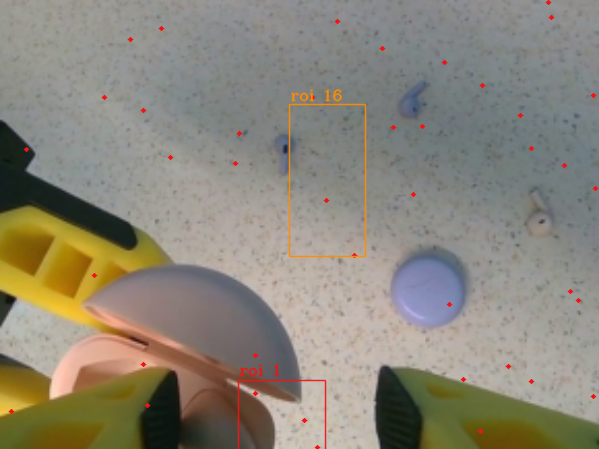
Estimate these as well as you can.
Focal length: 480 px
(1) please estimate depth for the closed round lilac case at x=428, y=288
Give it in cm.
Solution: 32.4
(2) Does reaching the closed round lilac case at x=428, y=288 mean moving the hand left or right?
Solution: right
